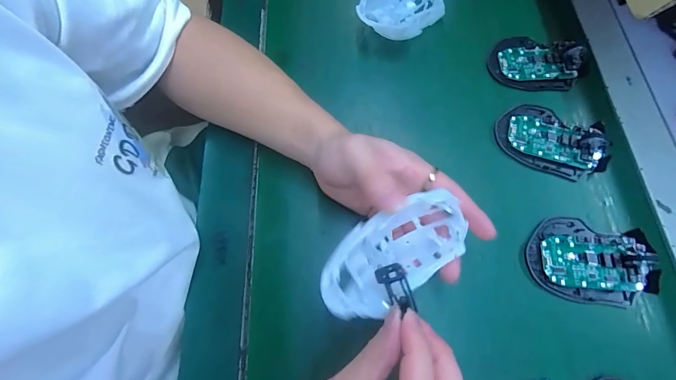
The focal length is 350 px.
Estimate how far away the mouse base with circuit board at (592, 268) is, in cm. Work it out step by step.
Edges: (524, 251), (660, 275)
Actual span ≈ 12.9 cm
Apparent span = √((660 − 524)² + (275 − 251)²) = 138 px
Depth = focal length × actual span ÷ apparent span = 350 × 12.9 ÷ 138 = 32.7 cm
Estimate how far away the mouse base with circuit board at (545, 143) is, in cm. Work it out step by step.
Edges: (493, 128), (610, 159)
Actual span ≈ 12.8 cm
Apparent span = √((610 − 493)² + (159 − 128)²) = 121 px
Depth = focal length × actual span ÷ apparent span = 350 × 12.8 ÷ 121 = 37.0 cm
